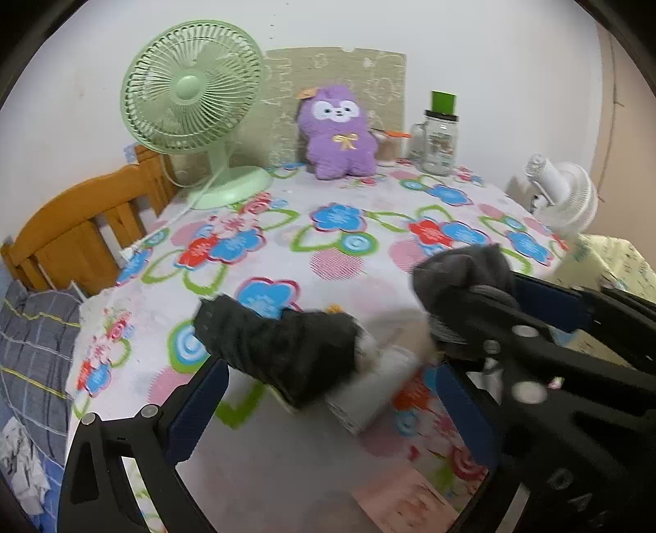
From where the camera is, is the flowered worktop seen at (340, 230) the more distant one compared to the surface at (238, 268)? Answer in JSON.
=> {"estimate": true}
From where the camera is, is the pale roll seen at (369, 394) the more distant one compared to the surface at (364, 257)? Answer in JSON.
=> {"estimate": false}
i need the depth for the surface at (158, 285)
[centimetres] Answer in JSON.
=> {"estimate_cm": 24.9}
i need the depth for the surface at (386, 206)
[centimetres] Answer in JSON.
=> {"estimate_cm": 35.6}
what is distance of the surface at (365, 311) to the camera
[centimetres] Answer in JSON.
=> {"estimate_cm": 21.5}
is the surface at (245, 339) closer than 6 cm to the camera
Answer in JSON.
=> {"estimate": false}
